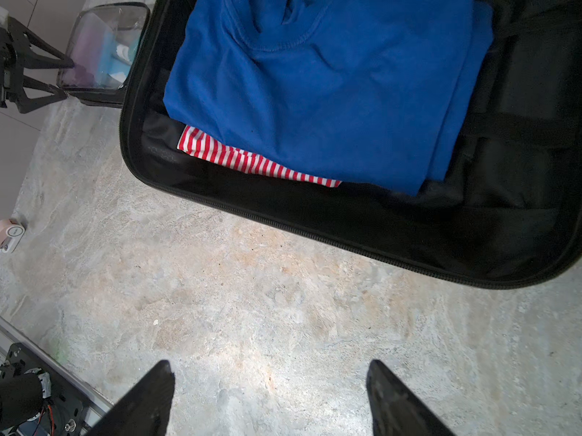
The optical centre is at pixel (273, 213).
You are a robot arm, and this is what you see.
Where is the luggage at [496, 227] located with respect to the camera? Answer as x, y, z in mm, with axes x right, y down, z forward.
(179, -5, 188)
